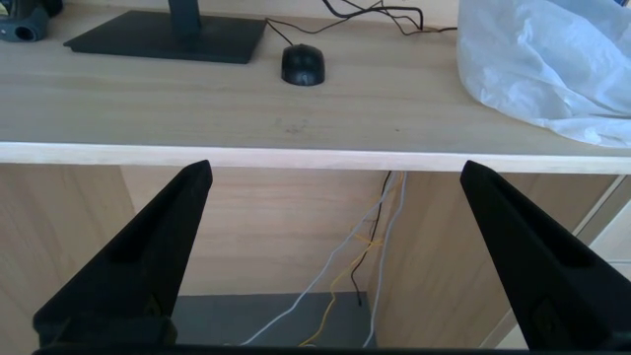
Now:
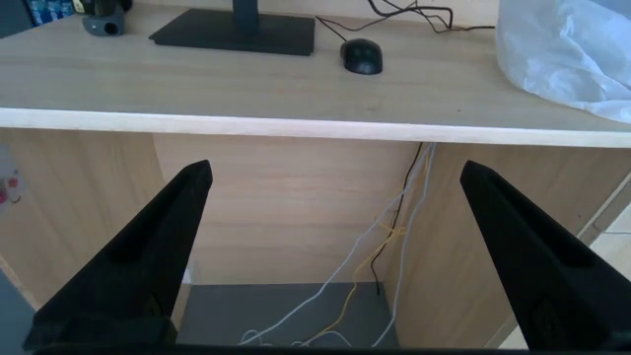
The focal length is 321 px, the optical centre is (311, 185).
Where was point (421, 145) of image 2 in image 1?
hidden
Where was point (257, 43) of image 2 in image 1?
[189, 51]
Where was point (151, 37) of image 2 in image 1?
[67, 44]
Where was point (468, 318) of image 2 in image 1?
[443, 338]
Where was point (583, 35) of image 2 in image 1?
[542, 42]
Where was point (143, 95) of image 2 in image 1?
[27, 115]
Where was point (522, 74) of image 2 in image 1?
[478, 85]
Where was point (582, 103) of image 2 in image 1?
[542, 120]
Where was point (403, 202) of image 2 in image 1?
[382, 211]
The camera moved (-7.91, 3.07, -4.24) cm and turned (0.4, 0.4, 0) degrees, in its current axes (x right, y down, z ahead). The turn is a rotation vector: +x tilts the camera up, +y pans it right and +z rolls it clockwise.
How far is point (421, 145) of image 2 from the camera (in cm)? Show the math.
In image 1: hidden, so can't triangulate
Depth ≈ 82.0 cm
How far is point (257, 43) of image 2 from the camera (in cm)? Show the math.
In image 1: (189, 51)
Lens distortion: small
Without the rotation = (189, 51) rotated by (-0.4, -0.4, 0) degrees = (187, 53)
Parallax in x = 187 - 257 = -70 px
Pixels from centre = 187 - 311 = -124 px
Depth = (focal length * move right - pixels from centre * move ahead) / parallax = (321 * (-7.91) - (-124) * (-4.24)) / (-70) = (-2539.11 - 525.76) / (-70) = -3064.87 / (-70) = 43.8 cm
